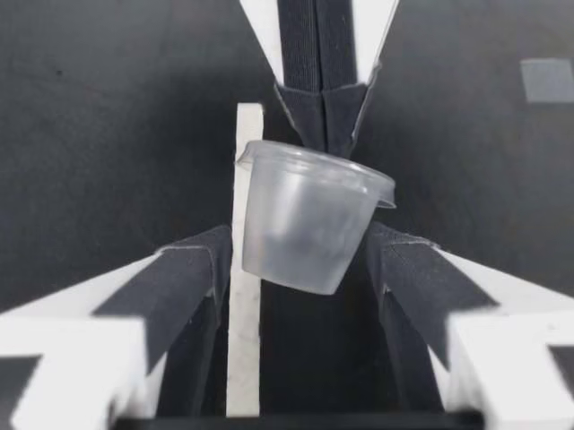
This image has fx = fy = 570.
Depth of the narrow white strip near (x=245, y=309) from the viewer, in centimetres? 17.1 centimetres.
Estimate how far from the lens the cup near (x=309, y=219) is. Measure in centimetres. 12.6 centimetres.
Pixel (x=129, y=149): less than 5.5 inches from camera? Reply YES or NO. NO.
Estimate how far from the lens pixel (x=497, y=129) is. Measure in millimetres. 197 millimetres.
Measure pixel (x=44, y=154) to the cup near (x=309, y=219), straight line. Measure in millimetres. 109 millimetres.
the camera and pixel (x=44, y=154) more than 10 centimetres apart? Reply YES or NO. YES.
